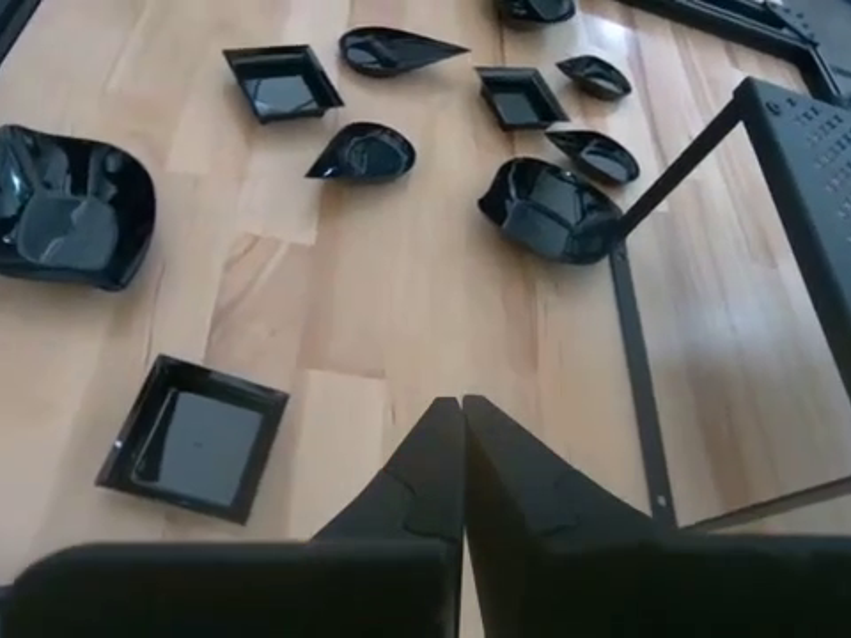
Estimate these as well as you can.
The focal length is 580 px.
**From this view, does the square mini plate near column 188, row 454 appear wider than 10 cm?**
no

**For a robot that picked up the square mini plate near column 188, row 454, which way would it carry it to reach the glossy black mini plate near column 520, row 98, left or right in the frame?**
right

**does moving the glossy black mini plate near column 520, row 98 to the square mini plate near column 188, row 454 mean bringing it closer to the camera or farther from the camera?**
closer

**Considering only the image's vertical axis, to reach the square mini plate near column 188, row 454, which way does the glossy black mini plate near column 520, row 98 need to move?**
down

